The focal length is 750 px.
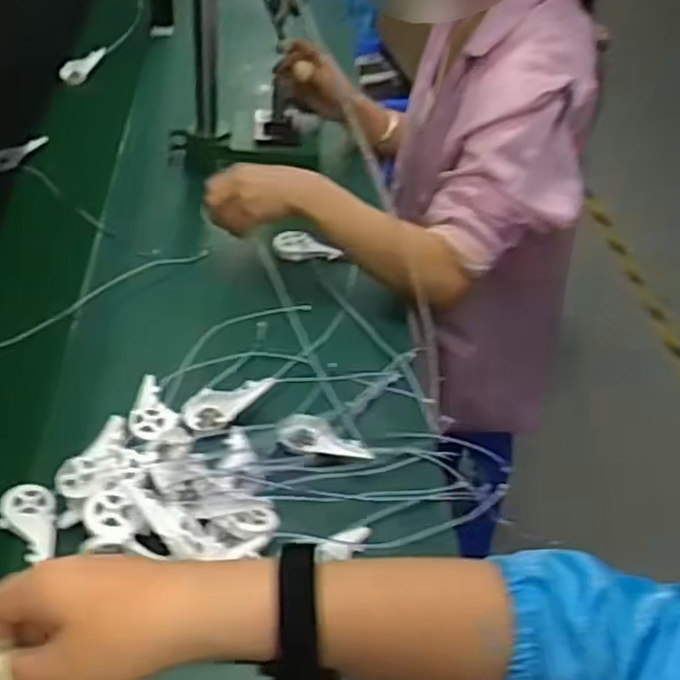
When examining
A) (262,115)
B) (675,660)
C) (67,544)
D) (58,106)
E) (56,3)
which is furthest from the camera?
(56,3)

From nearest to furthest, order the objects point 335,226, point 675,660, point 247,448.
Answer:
point 675,660 < point 247,448 < point 335,226

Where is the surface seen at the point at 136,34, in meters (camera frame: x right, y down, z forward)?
(-0.385, -0.560, 1.466)

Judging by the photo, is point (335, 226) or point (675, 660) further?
point (335, 226)

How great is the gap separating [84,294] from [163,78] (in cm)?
61.9

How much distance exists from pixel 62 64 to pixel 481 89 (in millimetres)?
809

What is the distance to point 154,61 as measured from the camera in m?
1.397

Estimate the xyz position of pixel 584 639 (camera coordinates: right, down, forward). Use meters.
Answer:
(0.105, 0.130, 0.323)

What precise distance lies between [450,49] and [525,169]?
8.94 inches

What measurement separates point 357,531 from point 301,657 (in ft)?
1.064

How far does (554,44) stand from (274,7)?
0.379 meters

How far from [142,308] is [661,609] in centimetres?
65.6

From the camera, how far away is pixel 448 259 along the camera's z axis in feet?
2.839

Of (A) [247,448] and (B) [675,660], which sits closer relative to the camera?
(B) [675,660]

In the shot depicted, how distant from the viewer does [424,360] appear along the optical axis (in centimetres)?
82.9

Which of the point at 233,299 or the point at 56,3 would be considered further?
the point at 56,3

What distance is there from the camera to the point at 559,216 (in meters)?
0.878

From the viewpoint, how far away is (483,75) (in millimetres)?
905

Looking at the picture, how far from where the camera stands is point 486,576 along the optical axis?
0.345m

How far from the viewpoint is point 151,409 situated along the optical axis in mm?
733

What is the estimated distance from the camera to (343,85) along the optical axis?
3.597 feet

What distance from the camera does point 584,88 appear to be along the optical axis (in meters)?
0.876

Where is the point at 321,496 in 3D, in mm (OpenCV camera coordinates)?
(-18, 143, 669)
